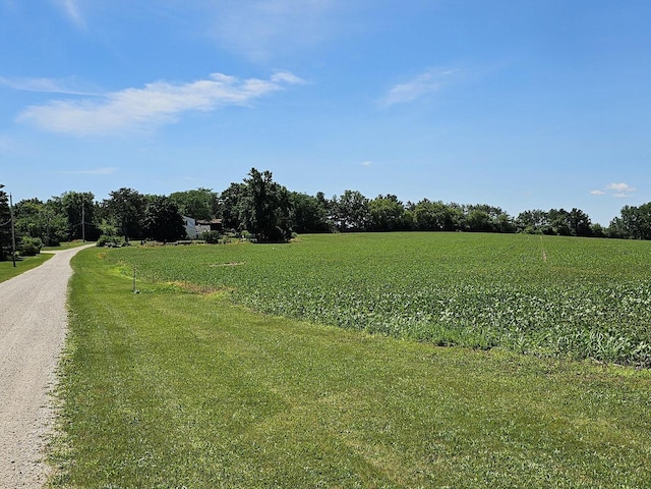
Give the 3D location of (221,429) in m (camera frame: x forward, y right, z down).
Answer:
(6.04, -1.44, 2.55)

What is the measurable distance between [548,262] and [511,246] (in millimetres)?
23759

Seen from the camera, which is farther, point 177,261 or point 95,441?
point 177,261

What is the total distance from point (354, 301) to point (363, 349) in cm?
718

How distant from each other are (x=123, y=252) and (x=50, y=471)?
61.4 metres

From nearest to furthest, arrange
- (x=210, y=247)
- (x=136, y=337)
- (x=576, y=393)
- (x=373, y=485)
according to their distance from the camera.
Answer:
(x=373, y=485), (x=576, y=393), (x=136, y=337), (x=210, y=247)

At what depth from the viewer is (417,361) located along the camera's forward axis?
31.0ft

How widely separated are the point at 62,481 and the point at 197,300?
15306 millimetres

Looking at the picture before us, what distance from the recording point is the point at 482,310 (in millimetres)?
14602

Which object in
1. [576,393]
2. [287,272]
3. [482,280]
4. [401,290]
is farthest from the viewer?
[287,272]

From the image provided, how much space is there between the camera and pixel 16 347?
1091cm

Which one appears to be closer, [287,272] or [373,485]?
[373,485]

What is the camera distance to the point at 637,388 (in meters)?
7.57

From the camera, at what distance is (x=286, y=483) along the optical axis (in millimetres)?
4719

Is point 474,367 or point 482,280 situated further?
point 482,280

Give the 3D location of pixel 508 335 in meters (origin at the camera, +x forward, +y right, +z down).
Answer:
(11.21, 4.69, 2.34)

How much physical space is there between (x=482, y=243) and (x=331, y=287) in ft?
165

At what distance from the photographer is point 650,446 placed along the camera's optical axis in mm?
5406

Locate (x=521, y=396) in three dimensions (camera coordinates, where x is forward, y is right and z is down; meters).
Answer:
(7.20, 3.23, 2.51)

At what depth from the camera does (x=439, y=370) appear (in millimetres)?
8727

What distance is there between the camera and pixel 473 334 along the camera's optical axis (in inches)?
455

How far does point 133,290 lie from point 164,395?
17.4 meters

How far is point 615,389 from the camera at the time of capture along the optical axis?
752cm
